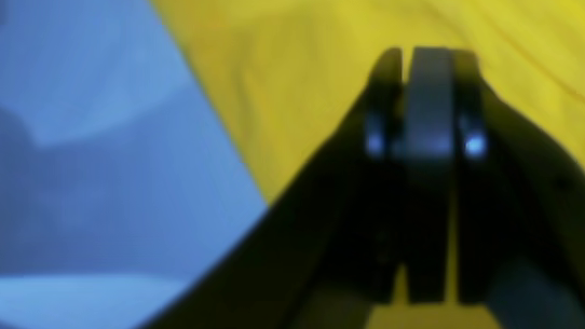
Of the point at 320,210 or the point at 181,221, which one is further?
the point at 181,221

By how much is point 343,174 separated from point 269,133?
0.12 m

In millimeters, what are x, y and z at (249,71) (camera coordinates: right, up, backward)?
(-13, 31, -206)

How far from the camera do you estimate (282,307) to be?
0.214 feet

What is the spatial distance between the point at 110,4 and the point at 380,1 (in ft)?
0.37

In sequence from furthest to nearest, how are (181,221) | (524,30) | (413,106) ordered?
(181,221)
(524,30)
(413,106)

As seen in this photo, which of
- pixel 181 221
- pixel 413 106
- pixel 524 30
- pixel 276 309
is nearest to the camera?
pixel 276 309

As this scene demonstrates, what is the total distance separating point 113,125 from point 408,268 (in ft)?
0.55

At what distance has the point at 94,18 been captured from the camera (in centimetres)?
24.8

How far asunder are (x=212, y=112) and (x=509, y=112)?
0.452ft

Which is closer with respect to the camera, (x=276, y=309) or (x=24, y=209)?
(x=276, y=309)

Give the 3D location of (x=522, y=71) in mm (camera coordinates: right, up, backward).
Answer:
(65, 26, -159)

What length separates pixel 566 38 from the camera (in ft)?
0.50

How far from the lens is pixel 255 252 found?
7.5cm

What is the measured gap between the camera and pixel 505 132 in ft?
0.29

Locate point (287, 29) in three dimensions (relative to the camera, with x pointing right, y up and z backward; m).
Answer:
(-0.001, 0.044, -0.199)

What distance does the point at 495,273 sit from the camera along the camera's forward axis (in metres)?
0.09

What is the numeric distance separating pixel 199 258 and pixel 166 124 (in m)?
0.05

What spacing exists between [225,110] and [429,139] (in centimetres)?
12.9

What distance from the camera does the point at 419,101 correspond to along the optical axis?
0.307 feet

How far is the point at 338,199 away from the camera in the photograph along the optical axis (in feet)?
0.27

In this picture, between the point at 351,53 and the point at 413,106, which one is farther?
the point at 351,53

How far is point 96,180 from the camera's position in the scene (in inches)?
9.49
